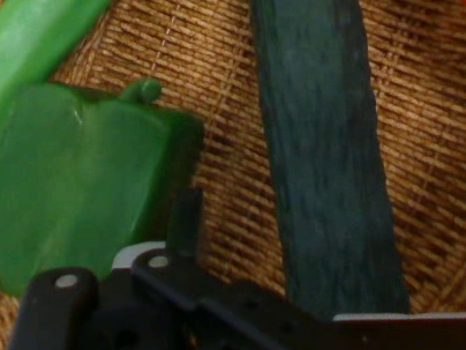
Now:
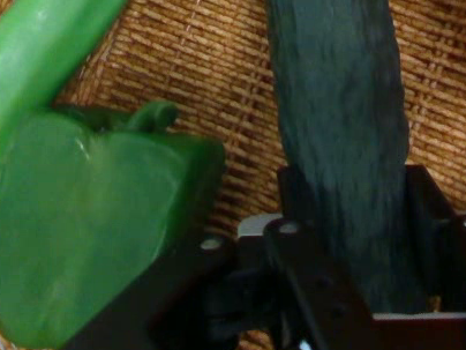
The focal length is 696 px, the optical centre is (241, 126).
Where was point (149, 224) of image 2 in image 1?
[134, 182]
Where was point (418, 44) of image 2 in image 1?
[377, 35]
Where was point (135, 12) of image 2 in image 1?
[125, 4]
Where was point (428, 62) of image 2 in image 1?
[386, 52]
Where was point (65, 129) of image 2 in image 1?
[61, 98]
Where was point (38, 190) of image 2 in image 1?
[35, 151]
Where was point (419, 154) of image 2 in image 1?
[377, 132]
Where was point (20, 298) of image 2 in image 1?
[15, 249]
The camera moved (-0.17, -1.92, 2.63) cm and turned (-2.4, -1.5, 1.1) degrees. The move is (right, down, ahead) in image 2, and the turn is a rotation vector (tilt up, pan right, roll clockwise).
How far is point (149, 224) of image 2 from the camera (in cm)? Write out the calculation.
Same point in image 1: (134, 182)
Lens distortion: small
Corrected for the turn = (134, 182) rotated by (2.4, 1.5, -1.1) degrees = (154, 154)
Parallax in y = 154 − 224 = -70 px
Pixels from centre = 154 − 126 = 28 px
Depth = (focal length × move down − pixels from centre × move ahead) / parallax = (696 × (-1.92) − 28 × 2.63) / (-70) = (-1336.32 − 73.64) / (-70) = -1409.96 / (-70) = 20.1 cm
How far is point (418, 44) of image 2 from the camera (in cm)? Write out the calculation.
Same point in image 1: (377, 35)
Lens distortion: small
Corrected for the turn = (377, 35) rotated by (2.4, 1.5, -1.1) degrees = (395, 2)
Parallax in y = 2 − 44 = -42 px
Pixels from centre = 2 − 126 = -124 px
Depth = (focal length × move down − pixels from centre × move ahead) / parallax = (696 × (-1.92) − (-124) × 2.63) / (-42) = (-1336.32 − (-326.12)) / (-42) = -1010.2 / (-42) = 24.1 cm
